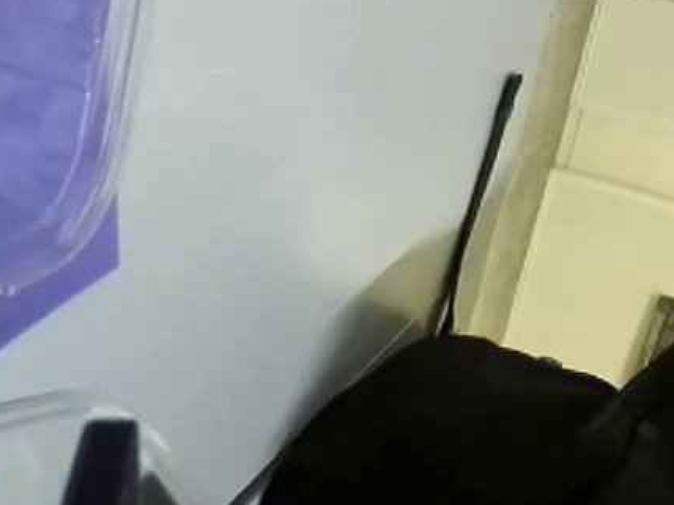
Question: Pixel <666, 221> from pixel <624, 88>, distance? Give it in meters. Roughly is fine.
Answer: About 0.54m.

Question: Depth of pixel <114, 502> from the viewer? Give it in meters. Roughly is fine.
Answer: Maybe 0.13m.

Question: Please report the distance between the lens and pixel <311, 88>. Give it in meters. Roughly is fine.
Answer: Roughly 0.57m from the viewpoint.

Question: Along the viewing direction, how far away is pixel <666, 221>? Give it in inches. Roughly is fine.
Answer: 178in, roughly.

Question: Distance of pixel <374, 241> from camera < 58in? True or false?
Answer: true

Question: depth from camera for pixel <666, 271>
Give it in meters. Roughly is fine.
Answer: Its depth is about 4.60m.

